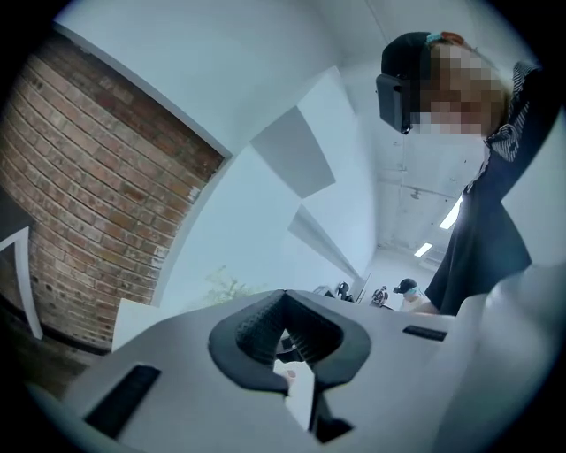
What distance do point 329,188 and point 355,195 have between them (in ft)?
2.294

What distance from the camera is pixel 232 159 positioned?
0.434 m

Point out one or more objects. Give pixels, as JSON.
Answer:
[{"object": "brick wall", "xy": [80, 204]}]

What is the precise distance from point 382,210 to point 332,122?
322.6cm

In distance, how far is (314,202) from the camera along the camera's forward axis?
2.821 feet

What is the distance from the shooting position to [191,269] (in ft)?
1.365

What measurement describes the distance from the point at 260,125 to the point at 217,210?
0.347 metres

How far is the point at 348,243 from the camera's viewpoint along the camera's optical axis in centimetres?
167.5

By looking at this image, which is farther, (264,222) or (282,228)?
(282,228)

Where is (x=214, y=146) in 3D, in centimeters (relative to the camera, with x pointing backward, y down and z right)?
(-43.7, -31.6, -26.8)

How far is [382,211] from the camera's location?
2879 millimetres

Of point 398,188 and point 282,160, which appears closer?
point 282,160

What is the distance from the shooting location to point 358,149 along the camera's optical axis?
1222 mm

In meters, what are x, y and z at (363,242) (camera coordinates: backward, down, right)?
(-2.366, 0.283, 1.518)

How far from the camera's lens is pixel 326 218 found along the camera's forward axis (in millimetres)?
1043

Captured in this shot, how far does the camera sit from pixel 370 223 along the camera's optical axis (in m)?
2.505

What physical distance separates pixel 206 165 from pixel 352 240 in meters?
1.855

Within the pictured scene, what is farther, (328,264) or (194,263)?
(328,264)
